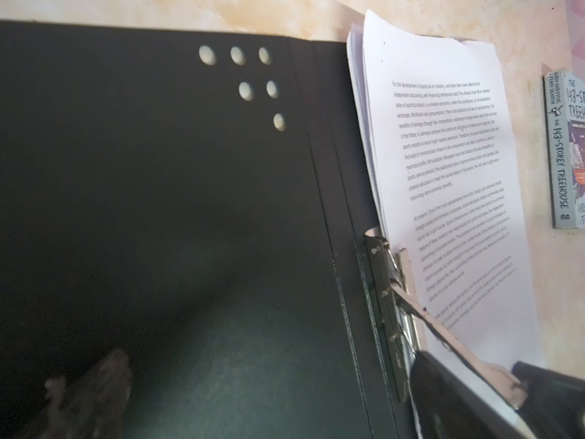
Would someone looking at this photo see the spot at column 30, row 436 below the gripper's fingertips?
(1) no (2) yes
2
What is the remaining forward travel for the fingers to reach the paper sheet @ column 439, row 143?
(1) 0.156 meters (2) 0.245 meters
1
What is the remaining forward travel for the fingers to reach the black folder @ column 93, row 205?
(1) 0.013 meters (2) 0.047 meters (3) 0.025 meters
3
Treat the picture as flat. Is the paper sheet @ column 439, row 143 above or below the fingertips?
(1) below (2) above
2
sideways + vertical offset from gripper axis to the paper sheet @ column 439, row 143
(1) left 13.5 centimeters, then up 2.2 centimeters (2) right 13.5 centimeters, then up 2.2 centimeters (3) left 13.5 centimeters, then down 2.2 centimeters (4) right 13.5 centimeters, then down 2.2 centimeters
2
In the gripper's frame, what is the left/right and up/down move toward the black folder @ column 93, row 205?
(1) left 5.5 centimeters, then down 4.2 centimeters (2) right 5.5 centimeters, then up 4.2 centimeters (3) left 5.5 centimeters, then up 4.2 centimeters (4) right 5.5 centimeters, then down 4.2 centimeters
3
